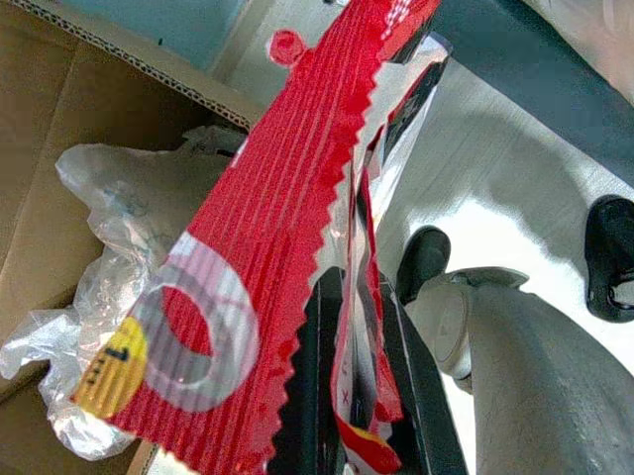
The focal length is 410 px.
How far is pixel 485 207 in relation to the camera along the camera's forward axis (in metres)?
0.615

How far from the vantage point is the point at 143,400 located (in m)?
0.067

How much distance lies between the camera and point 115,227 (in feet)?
1.118

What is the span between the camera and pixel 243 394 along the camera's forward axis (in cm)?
6.7

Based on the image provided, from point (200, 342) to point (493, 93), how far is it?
63.4cm

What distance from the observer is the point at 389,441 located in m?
0.065

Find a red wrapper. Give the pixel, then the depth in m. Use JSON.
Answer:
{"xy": [267, 246], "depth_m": 0.079}

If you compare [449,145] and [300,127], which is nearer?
[300,127]

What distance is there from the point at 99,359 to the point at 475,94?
24.91 inches

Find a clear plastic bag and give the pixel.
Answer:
(109, 268)

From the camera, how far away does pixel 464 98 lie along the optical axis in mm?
597

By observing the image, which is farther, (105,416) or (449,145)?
(449,145)

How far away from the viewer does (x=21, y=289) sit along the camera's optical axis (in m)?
0.360

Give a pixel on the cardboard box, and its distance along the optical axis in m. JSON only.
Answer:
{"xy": [60, 128], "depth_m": 0.309}

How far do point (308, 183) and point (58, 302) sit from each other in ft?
1.429

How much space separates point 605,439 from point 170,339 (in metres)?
0.158

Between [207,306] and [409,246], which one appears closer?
[207,306]

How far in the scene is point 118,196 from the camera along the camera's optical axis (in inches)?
13.62

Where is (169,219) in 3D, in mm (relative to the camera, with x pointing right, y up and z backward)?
(-135, 15, -364)

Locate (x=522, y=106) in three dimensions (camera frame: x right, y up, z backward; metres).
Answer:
(0.298, 0.189, -0.587)
